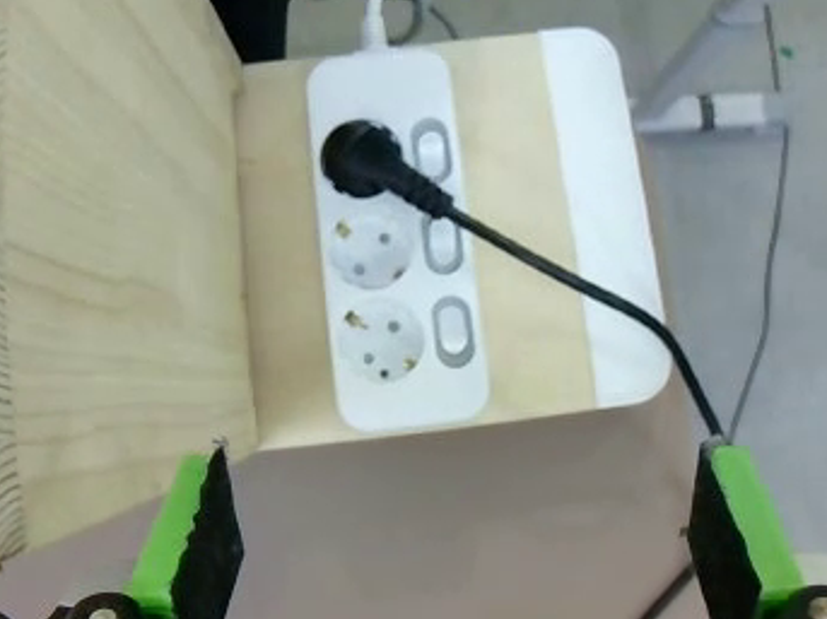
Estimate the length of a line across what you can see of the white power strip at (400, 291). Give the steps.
Real size ~ 17.7 cm
Opposite edges: (374, 52), (416, 427)
Size in the image = sqrt((416 - 374)**2 + (427 - 52)**2) = 377 px
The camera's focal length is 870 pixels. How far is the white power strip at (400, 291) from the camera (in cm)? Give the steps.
Depth = focal length * real size / size in the image = 870 * 17.7 / 377 = 40.8 cm
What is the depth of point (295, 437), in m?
0.415
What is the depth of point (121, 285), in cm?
22.9
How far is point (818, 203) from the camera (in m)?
1.435
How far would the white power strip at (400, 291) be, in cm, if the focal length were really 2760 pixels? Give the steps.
Depth = focal length * real size / size in the image = 2760 * 17.7 / 377 = 129.6 cm
